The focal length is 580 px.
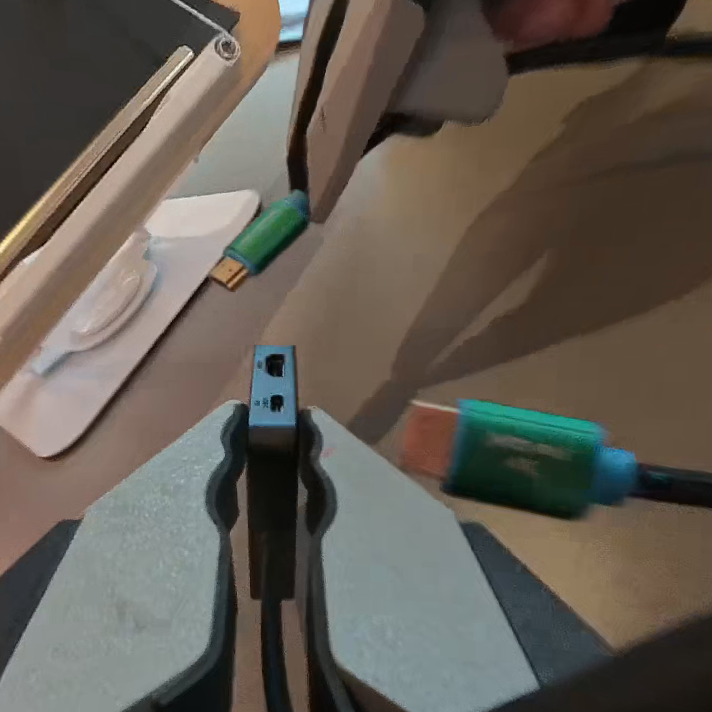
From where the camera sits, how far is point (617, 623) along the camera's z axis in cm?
14.4

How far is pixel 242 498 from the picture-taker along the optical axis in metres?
0.225

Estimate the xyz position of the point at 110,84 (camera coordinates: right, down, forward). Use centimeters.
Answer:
(-12.4, -13.0, 30.0)

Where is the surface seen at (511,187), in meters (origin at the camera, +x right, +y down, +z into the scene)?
(0.065, -0.069, 0.286)

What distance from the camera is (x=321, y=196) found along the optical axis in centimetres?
20.6

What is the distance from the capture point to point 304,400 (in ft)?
0.831

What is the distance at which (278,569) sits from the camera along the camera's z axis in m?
0.133

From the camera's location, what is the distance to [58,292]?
260 millimetres

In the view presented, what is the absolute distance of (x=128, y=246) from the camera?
45.9cm

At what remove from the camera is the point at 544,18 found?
232 millimetres

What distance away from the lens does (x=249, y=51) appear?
342 millimetres
